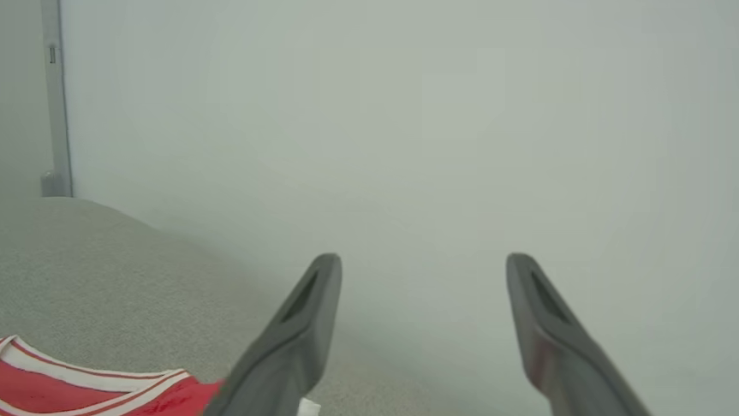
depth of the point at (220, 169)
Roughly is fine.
Close to 31 in.
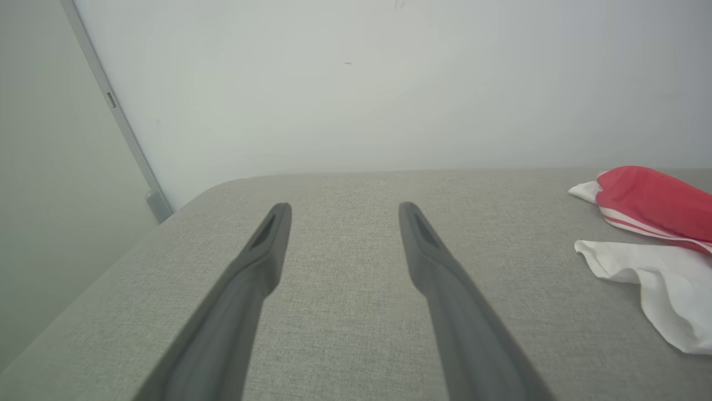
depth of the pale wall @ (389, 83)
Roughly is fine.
Close to 23 in.
